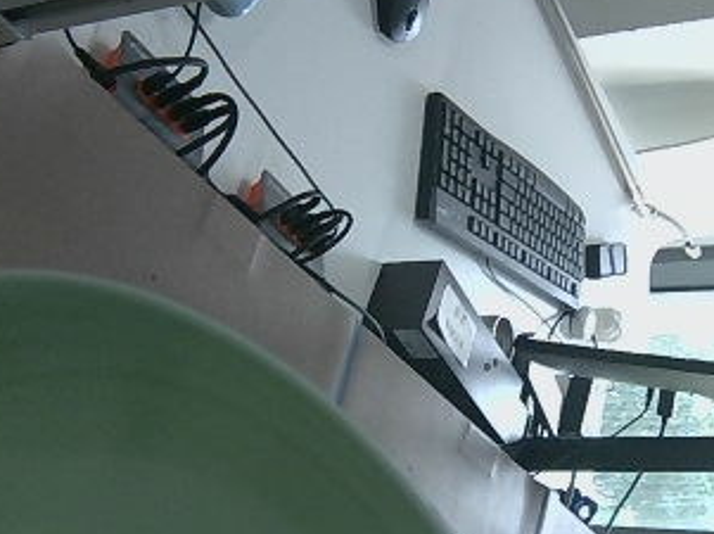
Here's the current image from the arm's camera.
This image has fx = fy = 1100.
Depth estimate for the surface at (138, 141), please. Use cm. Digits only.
69.8
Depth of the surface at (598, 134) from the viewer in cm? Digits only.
171.1
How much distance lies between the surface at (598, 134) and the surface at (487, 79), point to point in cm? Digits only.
40.8
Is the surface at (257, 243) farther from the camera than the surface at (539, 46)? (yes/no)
No
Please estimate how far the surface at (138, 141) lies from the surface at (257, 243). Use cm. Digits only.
12.9
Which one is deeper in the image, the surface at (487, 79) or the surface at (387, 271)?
surface at (487, 79)
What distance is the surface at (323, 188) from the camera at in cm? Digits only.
104.7
